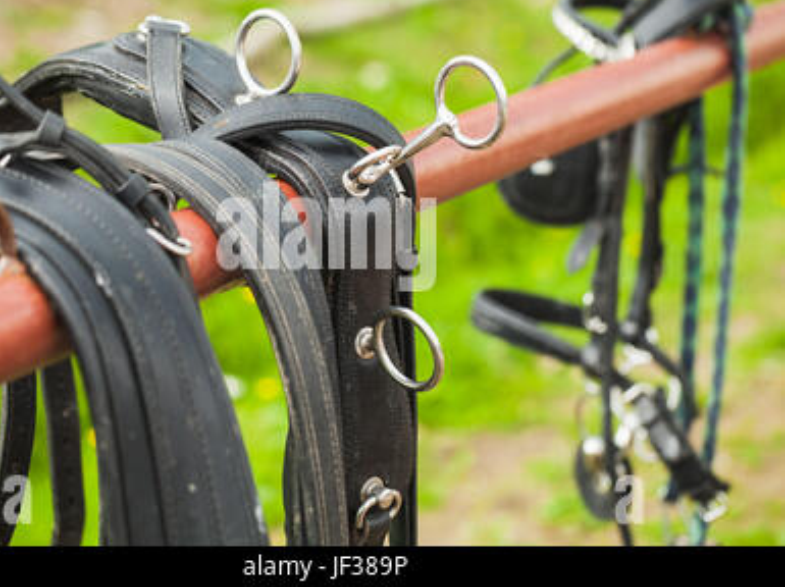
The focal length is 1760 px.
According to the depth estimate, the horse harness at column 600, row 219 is two hundred ten centimetres from the camera.
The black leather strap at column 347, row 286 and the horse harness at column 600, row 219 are eighty-eight centimetres apart.
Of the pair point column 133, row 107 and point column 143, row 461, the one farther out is point column 133, row 107.
